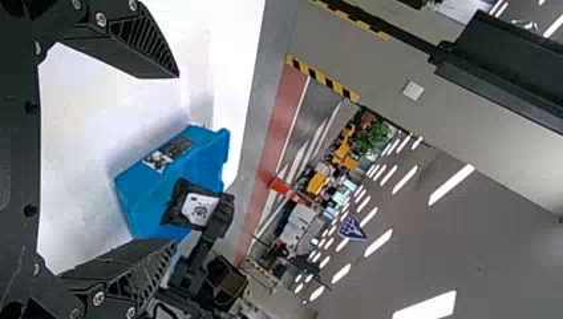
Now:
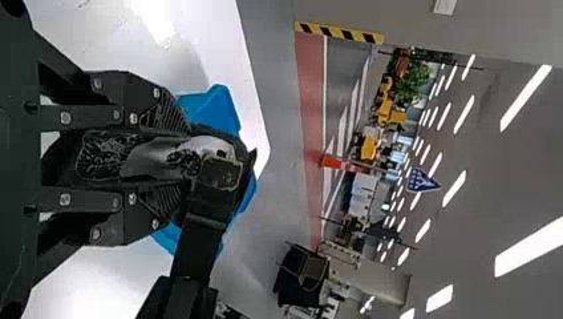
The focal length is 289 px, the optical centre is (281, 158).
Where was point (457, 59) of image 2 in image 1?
[413, 130]
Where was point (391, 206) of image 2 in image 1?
[319, 242]
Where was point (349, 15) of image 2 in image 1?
[336, 68]
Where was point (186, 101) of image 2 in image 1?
[194, 133]
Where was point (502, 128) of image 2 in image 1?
[431, 202]
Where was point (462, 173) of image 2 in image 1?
[388, 231]
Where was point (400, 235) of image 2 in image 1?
[320, 272]
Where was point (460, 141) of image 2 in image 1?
[395, 202]
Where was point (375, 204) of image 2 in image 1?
[306, 236]
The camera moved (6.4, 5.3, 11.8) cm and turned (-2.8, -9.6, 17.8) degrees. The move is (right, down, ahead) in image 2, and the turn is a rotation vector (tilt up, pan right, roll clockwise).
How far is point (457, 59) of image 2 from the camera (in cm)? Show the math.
In image 1: (413, 130)
Lens distortion: small
With the camera's turn undone = (413, 130) rotated by (2.8, 9.6, -17.8) degrees = (458, 61)
Disparity in y = 61 - 59 = 2 px, too small to triangulate
Depth ≈ 776.7 cm
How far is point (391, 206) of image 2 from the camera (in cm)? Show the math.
In image 1: (319, 242)
Lens distortion: small
With the camera's turn undone = (319, 242) rotated by (2.8, 9.6, -17.8) degrees = (391, 207)
Disparity in y = 207 - 206 = 1 px, too small to triangulate
Depth ≈ 959.4 cm
